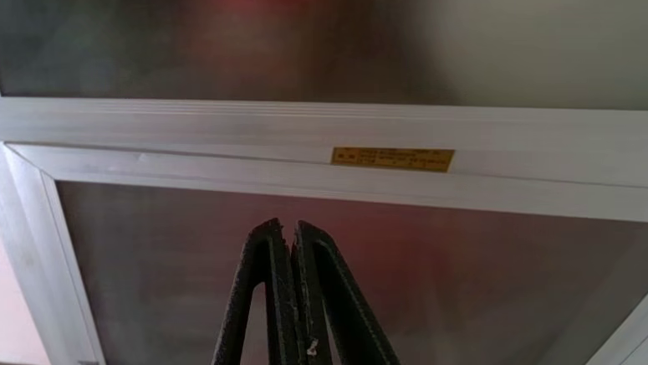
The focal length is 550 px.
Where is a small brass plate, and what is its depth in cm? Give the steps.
Location: (392, 158)
Edges: (331, 157), (451, 161)
Size in the image = √((451 - 331)² + (161 - 157)²) = 120 px
True size ≈ 8.9 cm
Depth = focal length × true size / size in the image = 550 × 8.9 / 120 = 40.8 cm
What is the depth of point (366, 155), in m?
0.407
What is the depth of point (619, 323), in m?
0.530
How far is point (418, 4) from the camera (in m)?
0.331
